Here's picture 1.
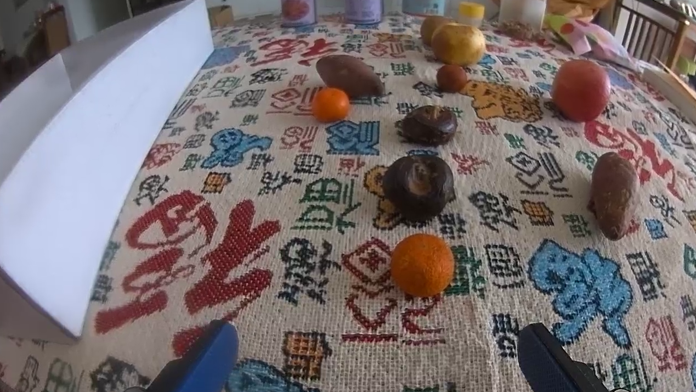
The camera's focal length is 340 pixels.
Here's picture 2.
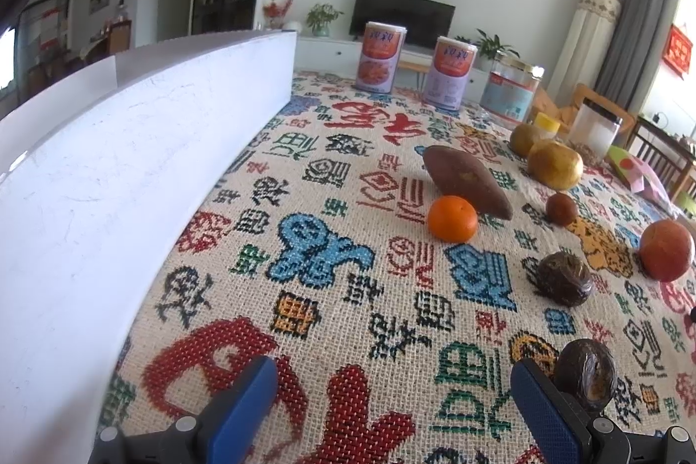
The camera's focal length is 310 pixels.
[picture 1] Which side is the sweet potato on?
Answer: Right.
